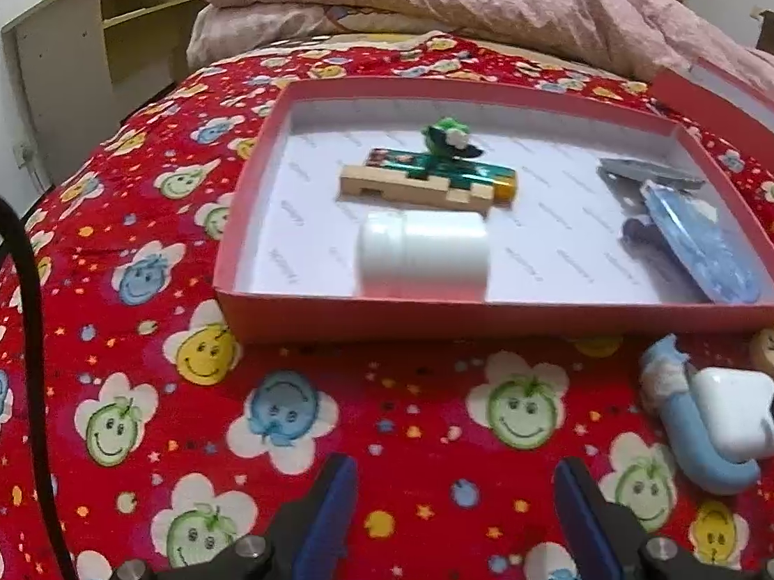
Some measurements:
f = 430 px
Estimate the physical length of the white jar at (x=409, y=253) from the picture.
4.3 cm.

